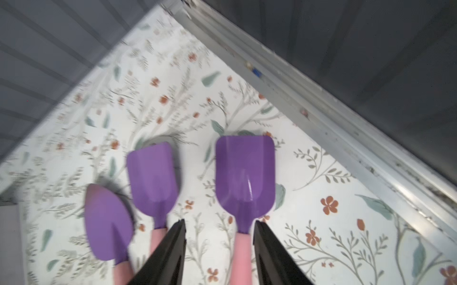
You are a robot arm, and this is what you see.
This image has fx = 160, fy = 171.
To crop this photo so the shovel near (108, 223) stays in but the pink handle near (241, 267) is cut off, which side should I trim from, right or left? right
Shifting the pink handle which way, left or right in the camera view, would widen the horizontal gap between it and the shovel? right
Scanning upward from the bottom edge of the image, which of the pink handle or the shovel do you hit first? the pink handle
